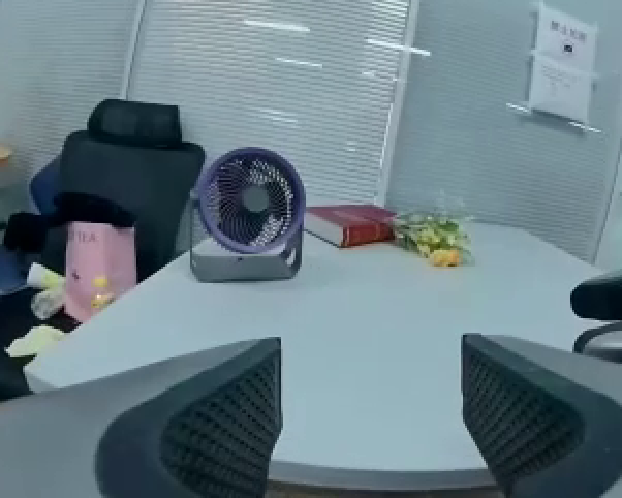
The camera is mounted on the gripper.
Operator: More than 30 centimeters between the camera and the fan seen at (251, 211)? True or false?
Robot: true
Operator: Report the depth value at the spot at pixel (366, 240). In cm, please. A rough figure will do. Digits only.
Robot: 72
Operator: From the camera's viewpoint, is the spot at pixel (410, 52) closer in than the spot at pixel (313, 366)? True or false?
Robot: false
Operator: does the spot at pixel (366, 69) exceed 170 centimeters in distance from the camera
True or false?
Robot: false
Operator: For this image, determine the depth of the spot at pixel (594, 246). In cm, please. A rough figure will do. Digits only.
Robot: 113
Operator: How far does the camera sit from the spot at pixel (571, 46) (cm)? A rough figure will do. Digits only.
Robot: 86
